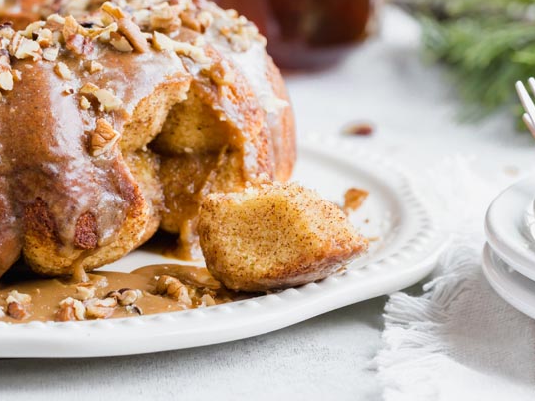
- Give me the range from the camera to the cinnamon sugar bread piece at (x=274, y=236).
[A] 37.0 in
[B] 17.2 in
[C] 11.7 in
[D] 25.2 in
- D
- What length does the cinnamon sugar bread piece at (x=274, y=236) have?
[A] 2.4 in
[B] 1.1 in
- A
